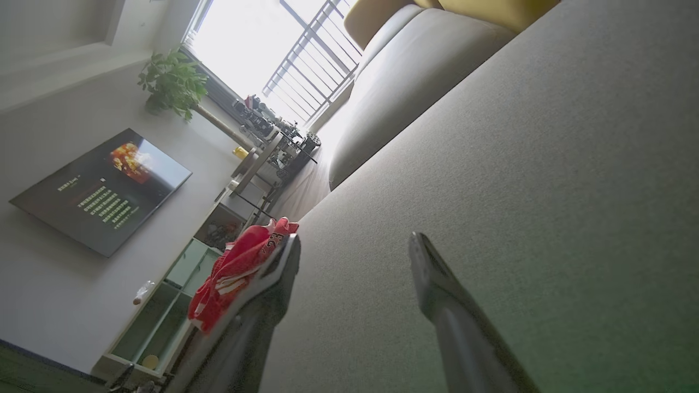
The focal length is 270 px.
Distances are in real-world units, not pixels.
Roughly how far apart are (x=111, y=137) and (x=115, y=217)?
84.4 cm

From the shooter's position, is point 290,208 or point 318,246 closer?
point 318,246

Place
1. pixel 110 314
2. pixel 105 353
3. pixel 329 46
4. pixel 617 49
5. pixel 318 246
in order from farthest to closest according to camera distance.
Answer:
pixel 329 46, pixel 110 314, pixel 105 353, pixel 318 246, pixel 617 49

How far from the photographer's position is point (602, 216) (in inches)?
5.80

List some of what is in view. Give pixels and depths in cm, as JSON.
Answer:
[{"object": "garment", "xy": [234, 270], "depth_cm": 51.2}, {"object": "plant", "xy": [171, 82], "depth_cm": 299.6}, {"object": "low cabinet", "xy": [163, 310], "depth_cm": 191.8}, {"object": "wall screen", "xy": [103, 189], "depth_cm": 214.7}]

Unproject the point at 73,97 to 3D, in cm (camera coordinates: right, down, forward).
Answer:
(-260.0, -93.7, 241.4)

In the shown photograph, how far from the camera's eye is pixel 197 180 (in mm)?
2880

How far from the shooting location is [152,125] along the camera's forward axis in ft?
9.374

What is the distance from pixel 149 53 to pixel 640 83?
4.392 m

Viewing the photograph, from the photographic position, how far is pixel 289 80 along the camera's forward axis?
3660 millimetres

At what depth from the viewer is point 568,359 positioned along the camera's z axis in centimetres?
12.9

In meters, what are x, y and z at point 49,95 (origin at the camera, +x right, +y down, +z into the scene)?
(-2.672, -0.901, 2.249)

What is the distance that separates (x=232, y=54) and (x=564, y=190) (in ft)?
13.802

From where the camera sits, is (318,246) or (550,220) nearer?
(550,220)

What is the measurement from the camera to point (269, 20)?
3.282 meters

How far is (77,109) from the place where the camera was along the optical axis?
2386mm

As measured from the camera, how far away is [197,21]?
10.898 feet

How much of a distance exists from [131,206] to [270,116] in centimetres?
151.1
